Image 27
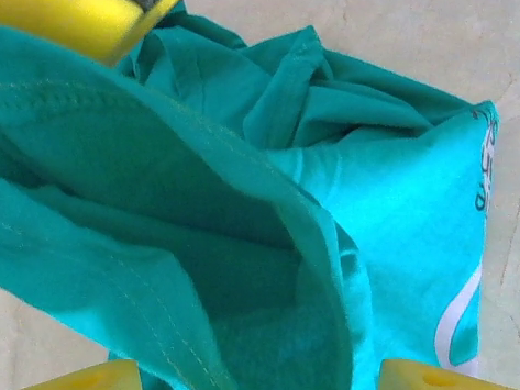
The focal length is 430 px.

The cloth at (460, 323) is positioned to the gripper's right.
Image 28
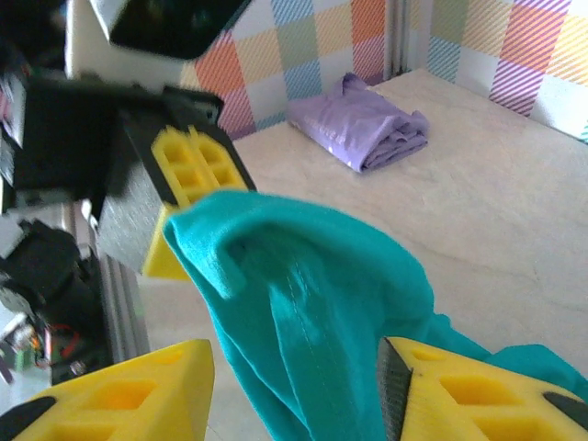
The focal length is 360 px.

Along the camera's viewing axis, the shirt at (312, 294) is 11.1cm out.
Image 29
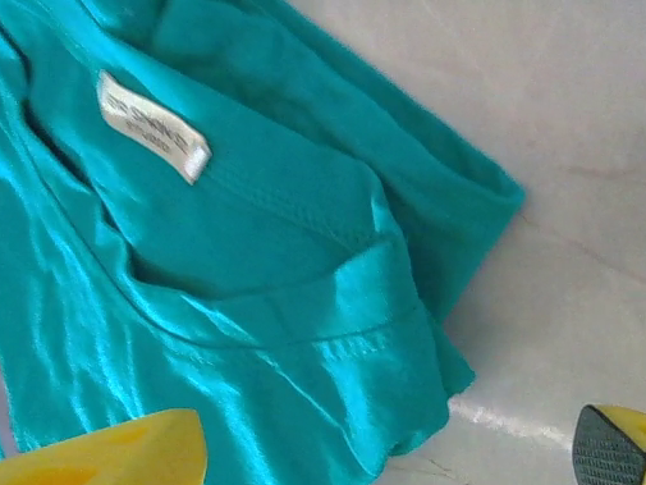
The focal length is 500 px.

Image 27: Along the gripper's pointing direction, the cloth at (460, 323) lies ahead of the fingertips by 10.1cm.
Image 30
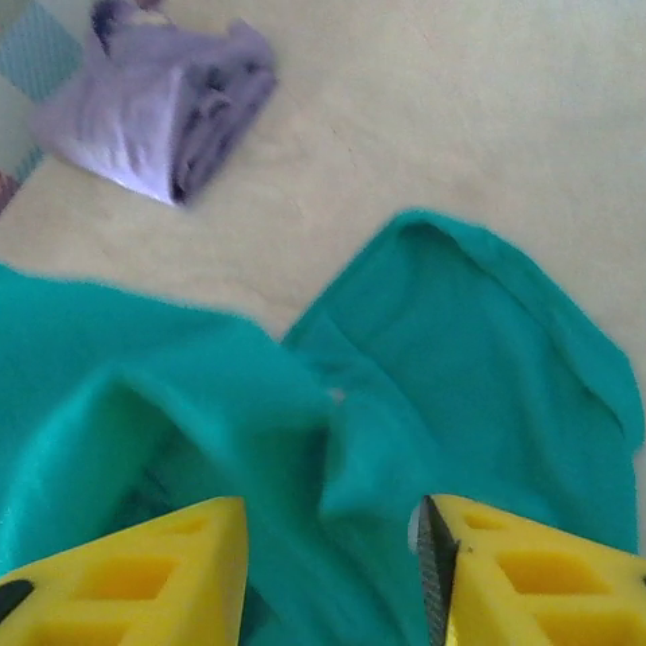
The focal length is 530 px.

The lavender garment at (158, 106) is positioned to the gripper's left.
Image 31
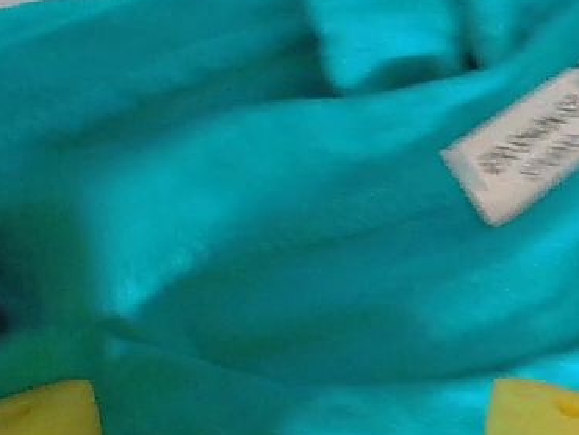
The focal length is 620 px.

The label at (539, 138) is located 6.7cm from the end effector's fingertips.
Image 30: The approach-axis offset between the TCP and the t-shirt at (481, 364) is 19.1cm.
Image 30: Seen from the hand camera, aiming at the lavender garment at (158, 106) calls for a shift up.
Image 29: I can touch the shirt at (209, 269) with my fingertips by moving 5.2cm left, 0.2cm up and 6.0cm forward.
